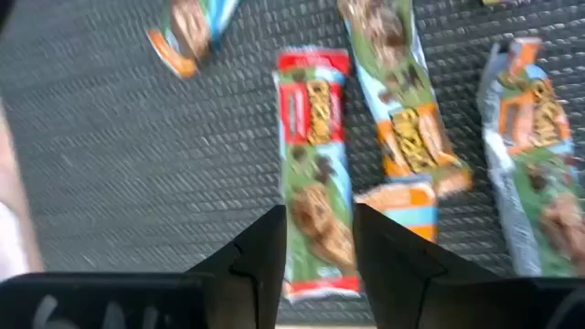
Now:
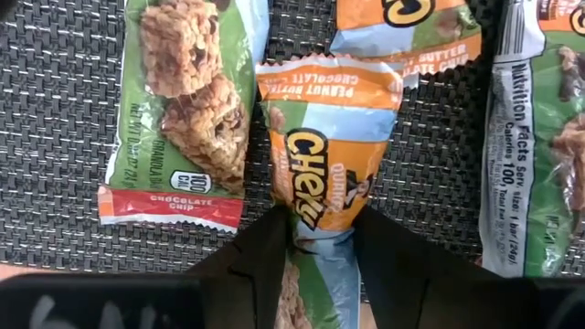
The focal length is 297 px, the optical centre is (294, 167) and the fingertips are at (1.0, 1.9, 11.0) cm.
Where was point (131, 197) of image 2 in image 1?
[301, 285]
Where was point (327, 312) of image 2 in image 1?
out of view
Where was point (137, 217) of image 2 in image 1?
[305, 294]
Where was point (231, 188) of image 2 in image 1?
[349, 271]
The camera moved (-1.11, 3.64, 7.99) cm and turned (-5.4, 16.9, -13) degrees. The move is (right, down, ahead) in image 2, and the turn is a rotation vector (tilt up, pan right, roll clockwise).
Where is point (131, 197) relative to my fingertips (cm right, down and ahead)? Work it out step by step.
In image 1: (301, 285)
Lens distortion: small
Corrected for the turn = (301, 285) rotated by (5.4, -16.9, 13) degrees = (189, 247)
Parallax in x = 189 - 131 = 58 px
Pixels from centre = 189 - 294 = -105 px
Depth = (focal length * move right - pixels from centre * move ahead) / parallax = (297 * (-1.11) - (-105) * 7.99) / 58 = (-329.67 - (-838.95)) / 58 = 509.28 / 58 = 8.8 cm
Right of the camera = (x - centre x) * depth / focal length = (131 - 294) * 8.8 / 297 = -4.8 cm
Down from the camera = (y - centre y) * depth / focal length = (197 - 167) * 8.8 / 297 = 0.9 cm
From the fingertips = (right, down, depth) - fingertips = (-4.8, 0.9, 8.8) - (1.0, 1.9, 11.0) = (-5.8, -1.0, -2.2) cm
Between the fingers? no
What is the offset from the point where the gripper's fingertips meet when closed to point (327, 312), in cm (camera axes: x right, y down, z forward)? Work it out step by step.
In image 1: out of view, so can't triangulate
Estimated depth ~ 9.8 cm
Right of the camera = (x - centre x) * depth / focal length = (327 - 294) * 9.8 / 297 = 1.1 cm
Down from the camera = (y - centre y) * depth / focal length = (312 - 167) * 9.8 / 297 = 4.8 cm
From the fingertips = (right, down, depth) - fingertips = (1.1, 4.8, 9.8) - (1.0, 1.9, 11.0) = (0.1, 2.9, -1.2) cm
Between the fingers? no
